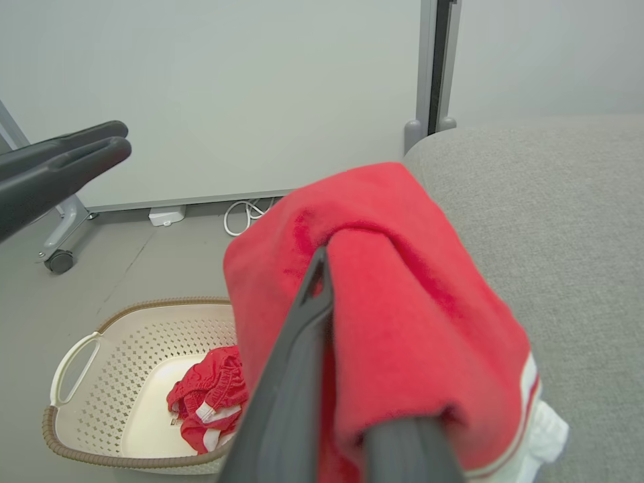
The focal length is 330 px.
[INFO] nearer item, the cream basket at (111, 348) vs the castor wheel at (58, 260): cream basket
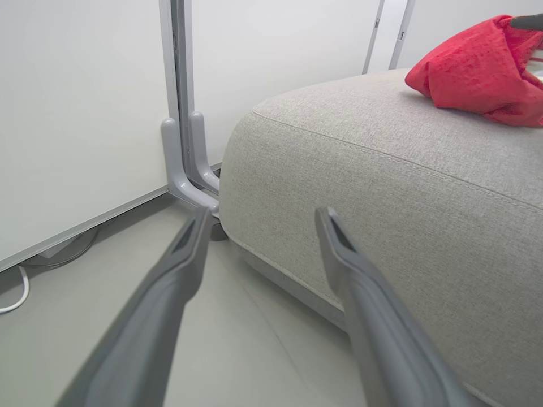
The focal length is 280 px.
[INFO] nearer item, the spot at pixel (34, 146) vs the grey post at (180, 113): spot at pixel (34, 146)
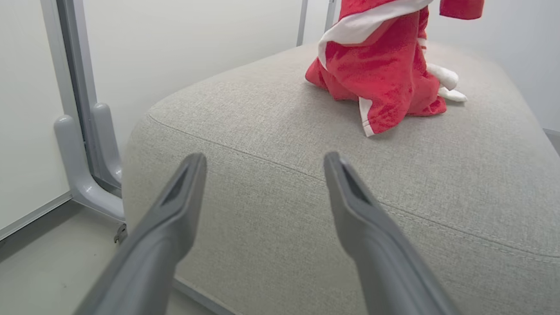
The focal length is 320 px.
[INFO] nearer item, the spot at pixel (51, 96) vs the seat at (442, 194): seat at (442, 194)
